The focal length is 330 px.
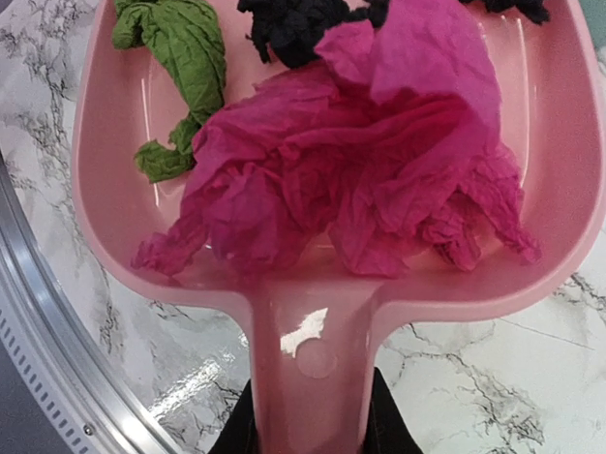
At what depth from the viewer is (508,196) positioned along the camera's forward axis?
0.069 m

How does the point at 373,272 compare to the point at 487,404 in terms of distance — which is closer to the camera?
the point at 373,272

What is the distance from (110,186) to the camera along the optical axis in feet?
0.287

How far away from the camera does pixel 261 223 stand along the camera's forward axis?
73mm

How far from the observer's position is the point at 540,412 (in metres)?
0.187

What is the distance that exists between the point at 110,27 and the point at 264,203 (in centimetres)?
8.1

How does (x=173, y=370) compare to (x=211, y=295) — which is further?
(x=173, y=370)

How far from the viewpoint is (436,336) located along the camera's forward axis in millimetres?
200

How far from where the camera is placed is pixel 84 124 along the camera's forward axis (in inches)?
3.09

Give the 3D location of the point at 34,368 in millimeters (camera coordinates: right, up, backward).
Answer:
(-255, -136, -226)

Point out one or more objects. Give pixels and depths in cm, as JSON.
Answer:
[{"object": "pink dustpan", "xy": [92, 187], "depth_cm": 8.1}]

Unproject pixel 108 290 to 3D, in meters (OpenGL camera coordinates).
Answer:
(-0.148, -0.049, -0.223)

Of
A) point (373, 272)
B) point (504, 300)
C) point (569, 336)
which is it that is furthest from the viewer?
point (569, 336)

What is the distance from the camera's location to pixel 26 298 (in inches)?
9.13

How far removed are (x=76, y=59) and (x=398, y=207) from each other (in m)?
0.338

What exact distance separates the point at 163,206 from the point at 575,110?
0.424 feet

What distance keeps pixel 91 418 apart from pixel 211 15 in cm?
31.0

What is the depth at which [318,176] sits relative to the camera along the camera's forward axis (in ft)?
0.248
